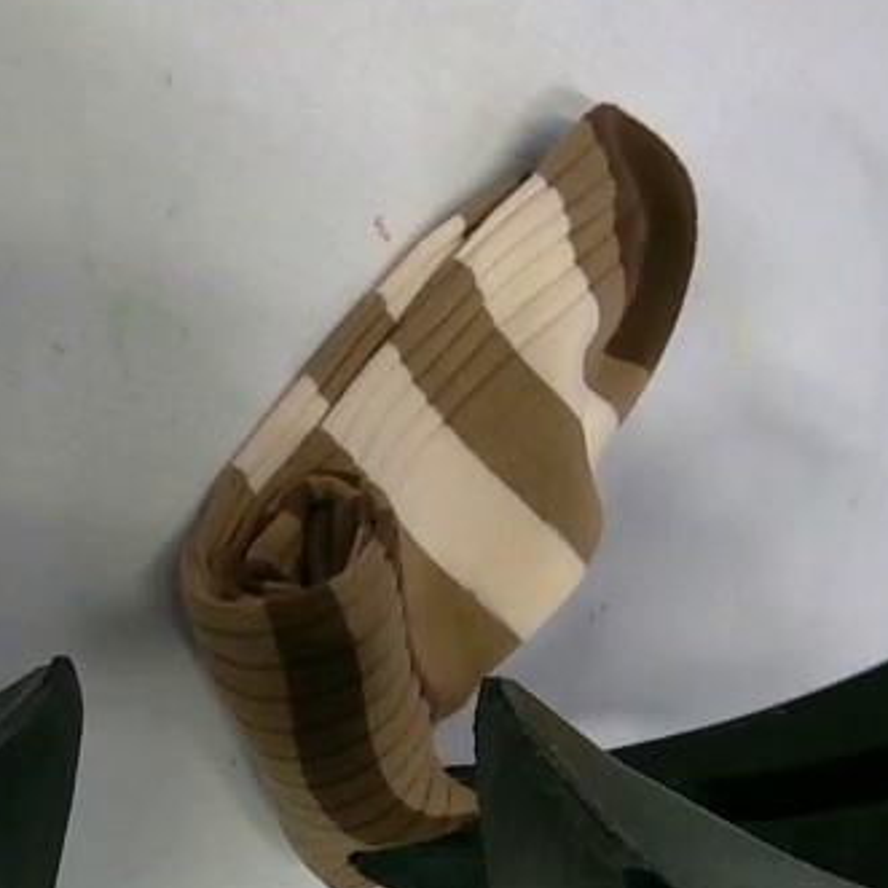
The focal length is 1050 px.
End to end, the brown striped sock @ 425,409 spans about 164 mm.
